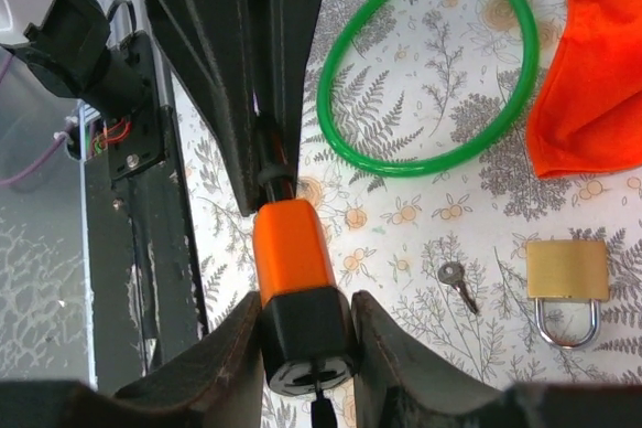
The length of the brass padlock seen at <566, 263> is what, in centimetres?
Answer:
7.0 cm.
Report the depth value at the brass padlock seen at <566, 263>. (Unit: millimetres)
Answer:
309 mm.
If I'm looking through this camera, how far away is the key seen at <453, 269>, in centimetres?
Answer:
35.3 cm.
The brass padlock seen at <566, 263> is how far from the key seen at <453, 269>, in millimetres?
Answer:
76 mm.
